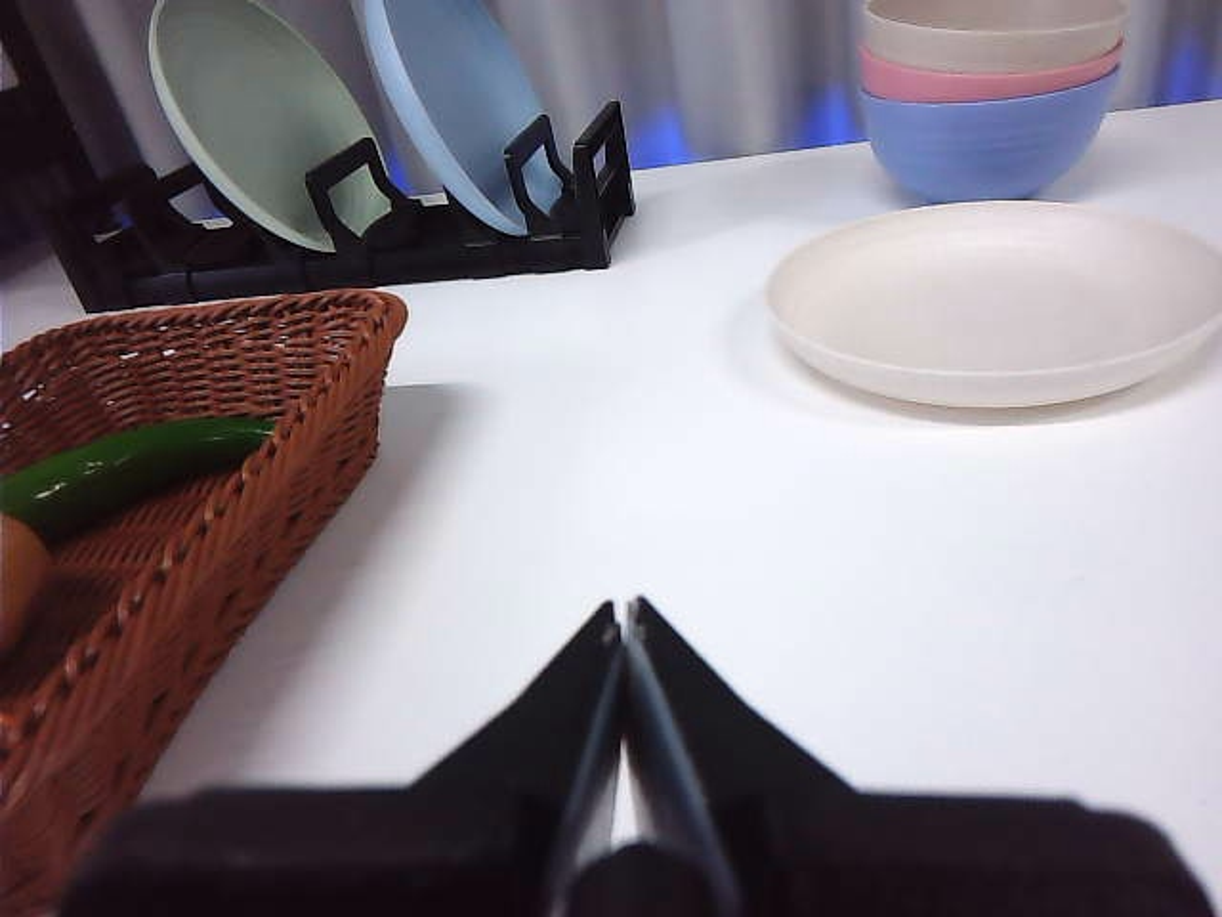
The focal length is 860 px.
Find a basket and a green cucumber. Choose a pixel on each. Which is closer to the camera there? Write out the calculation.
Basket: at (249, 497), depth ≈ 27.0 cm
Green cucumber: at (125, 474), depth ≈ 35.3 cm
Depths: 27.0 < 35.3
Answer: basket
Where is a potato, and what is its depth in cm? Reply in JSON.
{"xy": [14, 581], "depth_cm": 27.3}
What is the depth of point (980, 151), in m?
0.494
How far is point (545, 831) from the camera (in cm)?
6.7
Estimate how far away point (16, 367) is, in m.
0.395
